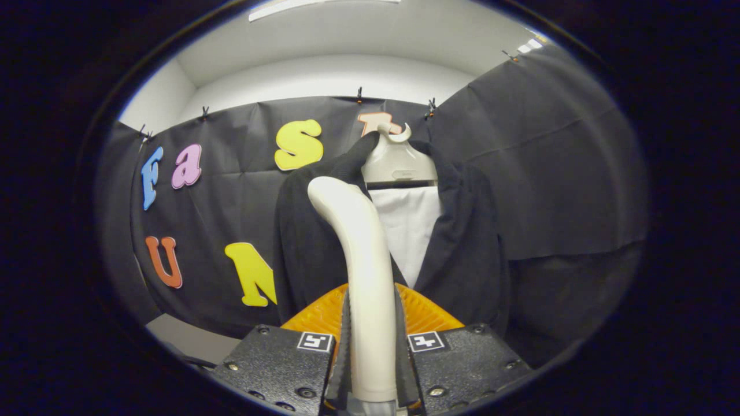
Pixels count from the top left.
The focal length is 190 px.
- If you stretched a string from the black jacket seen at (467, 243) straight to the spot at (425, 256), how long would it be, in millimeters? Leave out the unit.
= 75
- If you stretched a string from the white panel seen at (408, 231) straight to the spot at (507, 244), how long would it be, in millimeters? Leave out the unit.
= 397
- If you stretched a string from the spot at (530, 230) straight to the spot at (374, 169), how long would it be, in millimeters? Leave out the unit.
= 448
- If you stretched a string from the spot at (446, 78) straight to the spot at (410, 215), how long would it be, in millimeters? Leave out the unit.
= 1551
